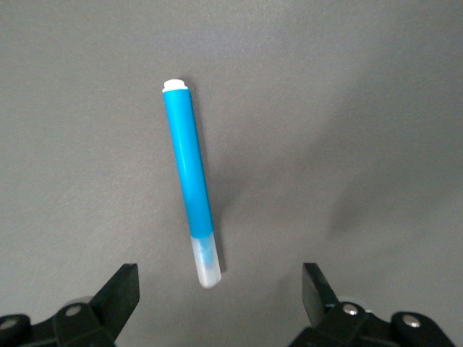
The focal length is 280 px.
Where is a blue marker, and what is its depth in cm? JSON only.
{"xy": [176, 93], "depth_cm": 16.1}
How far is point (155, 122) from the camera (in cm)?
17.9
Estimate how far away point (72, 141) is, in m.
0.18
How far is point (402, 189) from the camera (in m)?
0.18
